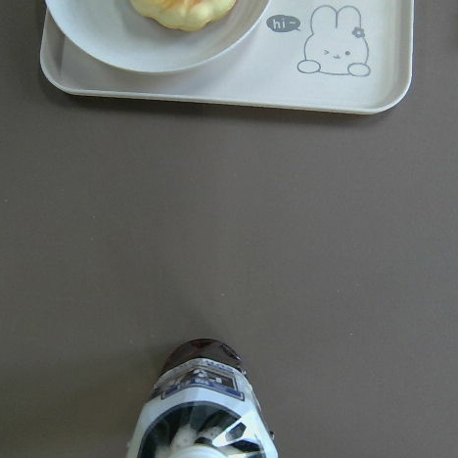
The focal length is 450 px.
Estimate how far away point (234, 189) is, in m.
0.371
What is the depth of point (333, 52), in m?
0.379
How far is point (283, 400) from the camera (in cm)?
34.8
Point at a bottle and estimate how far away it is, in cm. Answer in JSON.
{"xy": [199, 421], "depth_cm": 18.2}
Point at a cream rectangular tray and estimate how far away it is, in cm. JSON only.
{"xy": [266, 72], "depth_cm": 38.0}
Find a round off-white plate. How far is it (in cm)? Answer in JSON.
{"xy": [129, 41], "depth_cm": 38.8}
